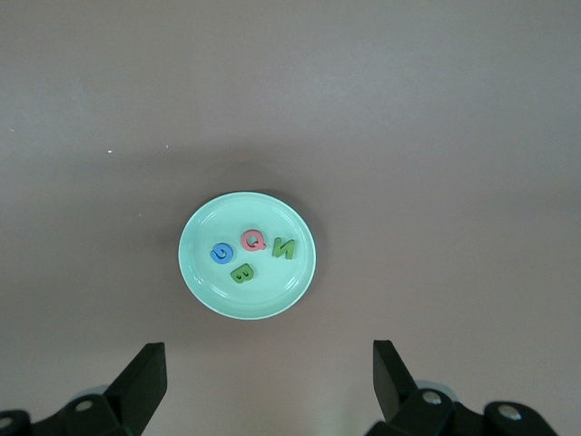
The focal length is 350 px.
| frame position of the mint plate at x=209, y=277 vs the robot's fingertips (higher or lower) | Higher. |
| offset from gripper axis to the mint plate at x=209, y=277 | 0.11 m left / 0.07 m down. |
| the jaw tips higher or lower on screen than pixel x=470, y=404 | Higher. |
